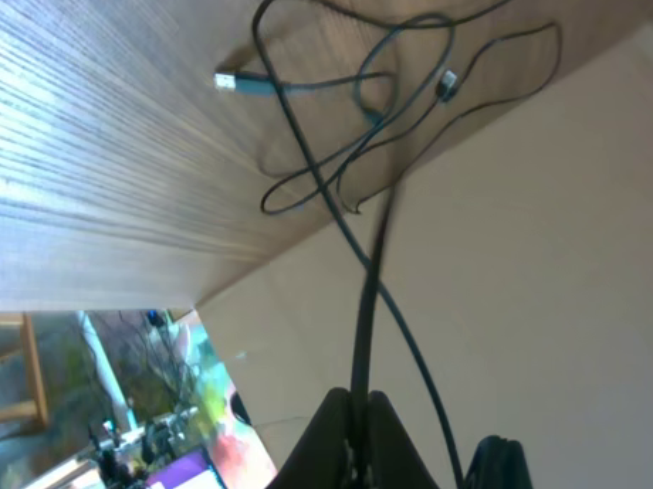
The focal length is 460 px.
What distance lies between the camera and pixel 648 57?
23.49 inches

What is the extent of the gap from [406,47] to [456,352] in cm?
41.7

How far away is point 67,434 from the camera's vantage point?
2002 mm

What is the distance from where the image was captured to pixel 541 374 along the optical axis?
1.945ft

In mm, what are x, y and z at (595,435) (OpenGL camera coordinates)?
(350, -249, -566)

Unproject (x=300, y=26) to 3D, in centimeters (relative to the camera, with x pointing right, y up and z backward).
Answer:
(-1.7, 14.3, -30.4)

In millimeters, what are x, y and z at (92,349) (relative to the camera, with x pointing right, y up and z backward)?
(-1033, -467, -2111)

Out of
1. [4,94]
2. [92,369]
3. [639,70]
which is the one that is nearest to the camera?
[4,94]

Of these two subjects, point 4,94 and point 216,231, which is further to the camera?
point 216,231

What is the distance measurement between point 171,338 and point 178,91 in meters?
2.229

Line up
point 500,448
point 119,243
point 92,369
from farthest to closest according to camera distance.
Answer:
point 92,369 → point 119,243 → point 500,448

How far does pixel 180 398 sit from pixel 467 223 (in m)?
1.932

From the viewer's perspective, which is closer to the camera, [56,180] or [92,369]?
[56,180]

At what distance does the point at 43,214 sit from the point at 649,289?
2.200 ft

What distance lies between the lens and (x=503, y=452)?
144 mm

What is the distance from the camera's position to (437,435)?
24.49 inches

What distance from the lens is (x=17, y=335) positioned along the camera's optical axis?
1.638m

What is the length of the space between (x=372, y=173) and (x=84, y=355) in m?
1.987

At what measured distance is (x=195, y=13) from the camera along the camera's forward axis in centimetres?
25.9

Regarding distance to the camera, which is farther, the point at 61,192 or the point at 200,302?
the point at 200,302

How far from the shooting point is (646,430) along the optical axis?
1.804 ft

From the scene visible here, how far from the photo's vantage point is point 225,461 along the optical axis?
2.169m
